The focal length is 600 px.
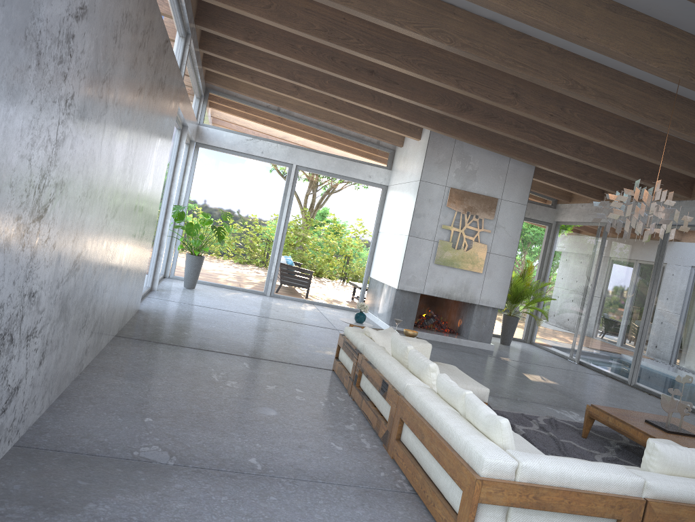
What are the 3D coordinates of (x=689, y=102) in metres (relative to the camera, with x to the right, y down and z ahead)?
(3.74, -1.73, 6.58)

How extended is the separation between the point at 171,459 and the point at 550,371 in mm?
7704

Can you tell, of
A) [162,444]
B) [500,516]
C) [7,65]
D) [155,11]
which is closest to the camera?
[7,65]

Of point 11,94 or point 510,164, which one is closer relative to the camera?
point 11,94

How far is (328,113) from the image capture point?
11.5m

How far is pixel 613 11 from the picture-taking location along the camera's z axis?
5052mm

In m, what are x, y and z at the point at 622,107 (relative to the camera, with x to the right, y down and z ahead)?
(2.94, -1.64, 6.43)

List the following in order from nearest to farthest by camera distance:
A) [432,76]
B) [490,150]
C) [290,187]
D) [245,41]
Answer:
[432,76] → [245,41] → [490,150] → [290,187]

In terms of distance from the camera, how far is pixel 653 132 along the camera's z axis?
7.84 metres

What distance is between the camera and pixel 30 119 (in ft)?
8.28

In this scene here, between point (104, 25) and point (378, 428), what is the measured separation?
10.9ft

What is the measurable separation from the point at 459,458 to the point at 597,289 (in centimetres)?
924

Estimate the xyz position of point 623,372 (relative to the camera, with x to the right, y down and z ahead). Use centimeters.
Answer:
(473, 191, 1032)

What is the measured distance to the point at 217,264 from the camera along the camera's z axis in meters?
11.9

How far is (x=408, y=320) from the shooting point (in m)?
10.6

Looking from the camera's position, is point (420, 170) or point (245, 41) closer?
point (245, 41)

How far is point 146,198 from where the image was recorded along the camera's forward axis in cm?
650

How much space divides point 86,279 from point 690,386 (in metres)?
8.48

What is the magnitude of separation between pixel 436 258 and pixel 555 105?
3.65 metres

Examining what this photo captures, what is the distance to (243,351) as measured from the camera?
666cm

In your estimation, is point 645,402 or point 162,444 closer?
point 162,444

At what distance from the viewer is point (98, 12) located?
3218 millimetres

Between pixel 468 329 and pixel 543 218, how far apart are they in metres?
3.70
